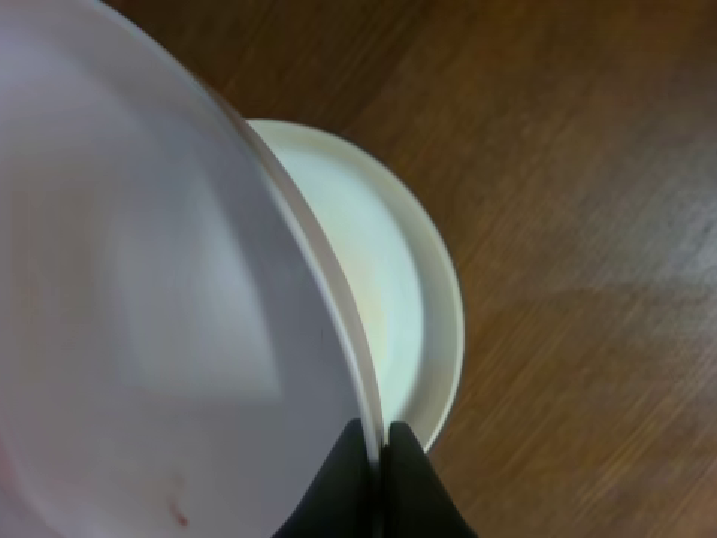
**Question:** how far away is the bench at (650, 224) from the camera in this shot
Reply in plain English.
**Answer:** Relative to the camera, the bench at (650, 224) sits at a depth of 20.5 cm.

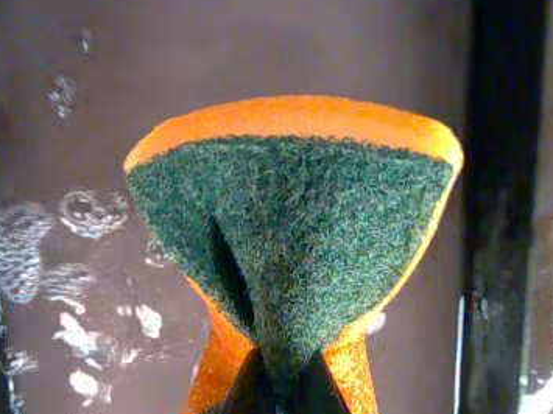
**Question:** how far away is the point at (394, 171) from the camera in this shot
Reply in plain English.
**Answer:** Relative to the camera, the point at (394, 171) sits at a depth of 8.2 cm.

